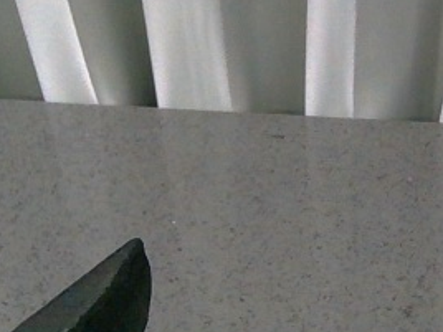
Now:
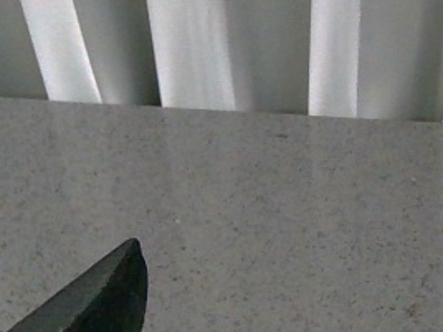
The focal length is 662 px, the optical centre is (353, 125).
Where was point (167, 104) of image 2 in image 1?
[163, 105]
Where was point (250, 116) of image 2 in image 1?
[246, 117]
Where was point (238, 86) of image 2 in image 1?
[234, 87]
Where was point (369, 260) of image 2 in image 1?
[365, 260]
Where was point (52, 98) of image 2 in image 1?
[48, 99]
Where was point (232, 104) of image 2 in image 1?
[228, 105]
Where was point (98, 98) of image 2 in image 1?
[94, 99]
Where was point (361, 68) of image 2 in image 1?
[357, 68]
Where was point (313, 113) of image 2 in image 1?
[309, 113]
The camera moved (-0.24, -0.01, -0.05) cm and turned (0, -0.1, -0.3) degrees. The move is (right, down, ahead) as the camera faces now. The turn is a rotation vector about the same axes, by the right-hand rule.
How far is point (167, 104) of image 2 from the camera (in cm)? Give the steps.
Same point in image 1: (163, 105)
Lens distortion: small
Without the rotation = (163, 105) rotated by (0, 0.1, 0.3) degrees = (164, 104)
Parallax in x = 164 - 167 = -3 px, too small to triangulate
Depth by eye ≈ 68.0 cm
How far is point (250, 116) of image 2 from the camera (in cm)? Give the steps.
Same point in image 1: (246, 117)
Lens distortion: small
Without the rotation = (246, 117) rotated by (0, 0.1, 0.3) degrees = (247, 116)
Parallax in x = 247 - 250 = -3 px, too small to triangulate
Depth by eye ≈ 67.0 cm
